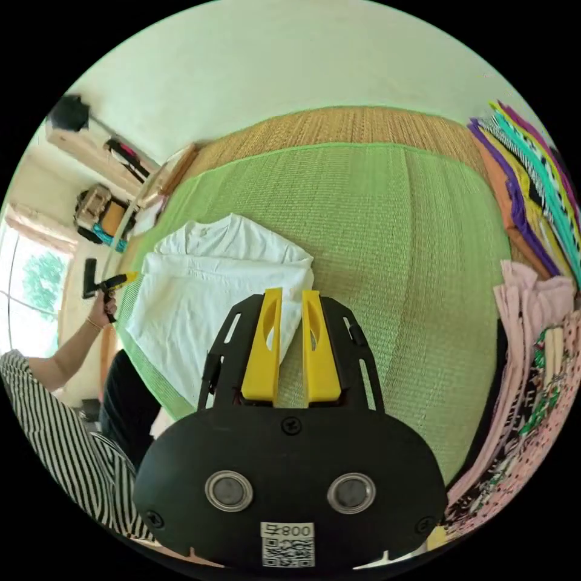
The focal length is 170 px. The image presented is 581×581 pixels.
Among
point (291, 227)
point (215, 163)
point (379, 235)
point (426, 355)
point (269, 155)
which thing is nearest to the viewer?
point (426, 355)

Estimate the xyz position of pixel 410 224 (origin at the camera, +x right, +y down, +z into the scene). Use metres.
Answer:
(0.179, -0.107, 0.206)

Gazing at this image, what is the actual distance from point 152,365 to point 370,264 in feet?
1.877

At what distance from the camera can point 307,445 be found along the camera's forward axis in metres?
0.039

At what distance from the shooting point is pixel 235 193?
370 millimetres

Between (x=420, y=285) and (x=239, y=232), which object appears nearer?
(x=420, y=285)

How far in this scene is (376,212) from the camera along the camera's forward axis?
0.760 feet

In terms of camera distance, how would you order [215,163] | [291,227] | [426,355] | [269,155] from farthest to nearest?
[215,163] > [269,155] > [291,227] > [426,355]

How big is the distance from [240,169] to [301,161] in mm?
193

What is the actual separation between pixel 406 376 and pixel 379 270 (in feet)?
0.490

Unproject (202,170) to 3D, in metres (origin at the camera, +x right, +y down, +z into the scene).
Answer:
(-0.351, -0.488, 0.504)

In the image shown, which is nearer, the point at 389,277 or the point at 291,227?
the point at 389,277

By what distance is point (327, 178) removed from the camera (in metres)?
0.279

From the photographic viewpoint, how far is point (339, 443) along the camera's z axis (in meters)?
0.039

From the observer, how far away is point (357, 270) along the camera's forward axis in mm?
229

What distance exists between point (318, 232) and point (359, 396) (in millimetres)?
252

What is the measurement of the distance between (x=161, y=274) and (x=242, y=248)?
0.317 metres

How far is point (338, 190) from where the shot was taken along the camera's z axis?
26.5 centimetres

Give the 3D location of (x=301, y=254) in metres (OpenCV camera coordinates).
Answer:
(0.015, -0.062, 0.255)

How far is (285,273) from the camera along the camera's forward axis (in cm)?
25.5

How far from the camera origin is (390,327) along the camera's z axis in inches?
7.78

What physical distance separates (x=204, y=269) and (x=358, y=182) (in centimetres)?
35.8
